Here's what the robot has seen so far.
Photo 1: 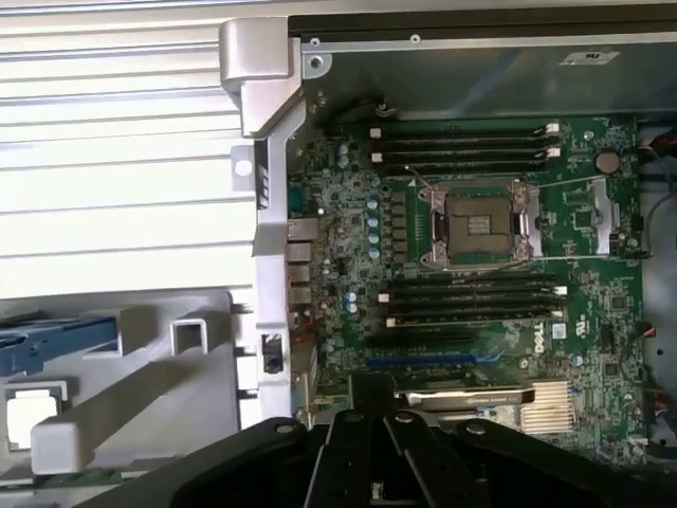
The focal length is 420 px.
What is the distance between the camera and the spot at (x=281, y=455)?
Around 9.5 cm.
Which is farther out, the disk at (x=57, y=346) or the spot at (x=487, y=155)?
The spot at (x=487, y=155).
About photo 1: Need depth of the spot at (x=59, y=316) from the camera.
Around 37.3 cm.
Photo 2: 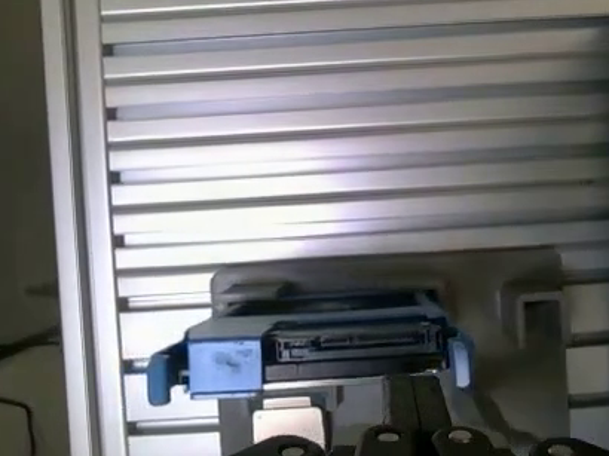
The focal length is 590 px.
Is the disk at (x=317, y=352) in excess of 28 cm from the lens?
No.
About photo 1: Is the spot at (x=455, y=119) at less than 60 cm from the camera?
Yes.
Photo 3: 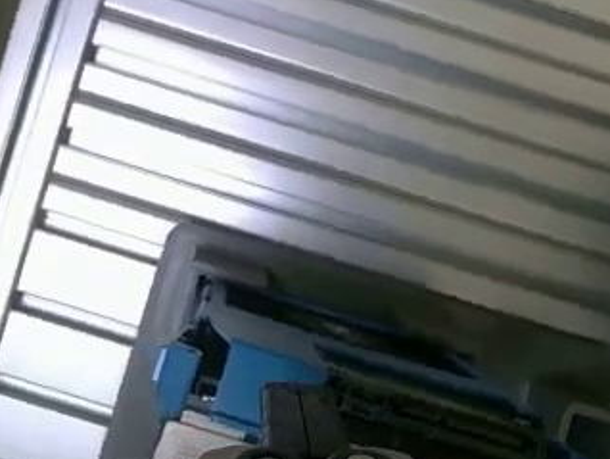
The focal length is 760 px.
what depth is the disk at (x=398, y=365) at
Around 23.7 cm.
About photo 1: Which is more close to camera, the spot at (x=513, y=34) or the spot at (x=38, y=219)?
The spot at (x=513, y=34).
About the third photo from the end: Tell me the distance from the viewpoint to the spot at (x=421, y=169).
Around 35.6 cm.
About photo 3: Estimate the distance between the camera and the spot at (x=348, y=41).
Around 34.5 cm.
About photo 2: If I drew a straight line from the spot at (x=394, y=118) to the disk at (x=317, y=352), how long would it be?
Around 19.0 cm.
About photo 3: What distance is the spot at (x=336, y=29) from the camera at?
Around 34.5 cm.
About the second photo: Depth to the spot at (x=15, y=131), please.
Around 125.7 cm.
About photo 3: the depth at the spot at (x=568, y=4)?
Around 35.1 cm.
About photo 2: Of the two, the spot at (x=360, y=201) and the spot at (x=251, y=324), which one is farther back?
The spot at (x=360, y=201).
